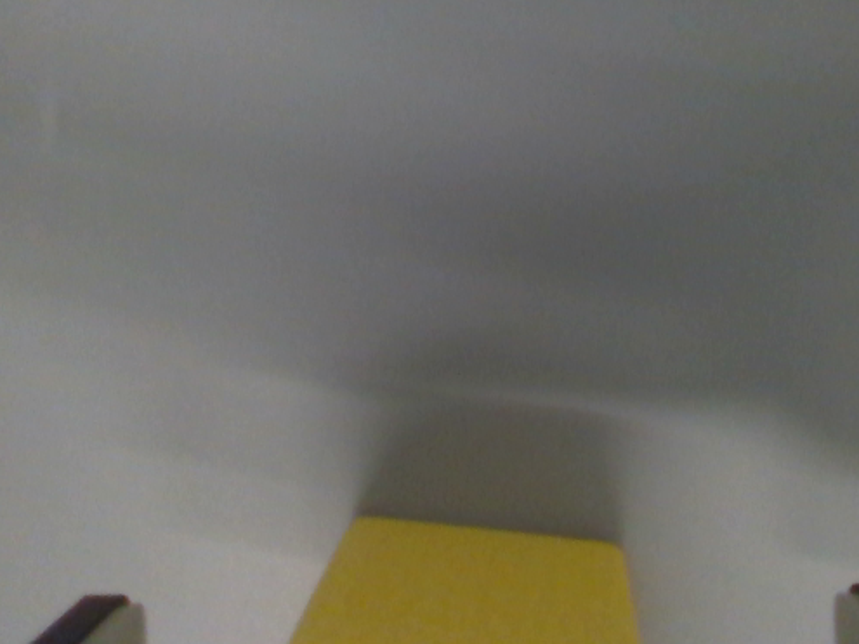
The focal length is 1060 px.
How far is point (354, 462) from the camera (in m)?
0.17
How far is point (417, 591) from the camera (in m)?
0.15
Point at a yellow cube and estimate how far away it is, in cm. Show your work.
Position in the image: (405, 582)
Endpoints: (321, 580), (627, 580)
Span in the image = 627 - 321 = 306 px
Actual span: about 4.4 cm
Distance from the camera = focal length * actual span / span in the image = 1060 * 4.4 / 306 = 15.2 cm
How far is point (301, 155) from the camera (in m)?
0.16
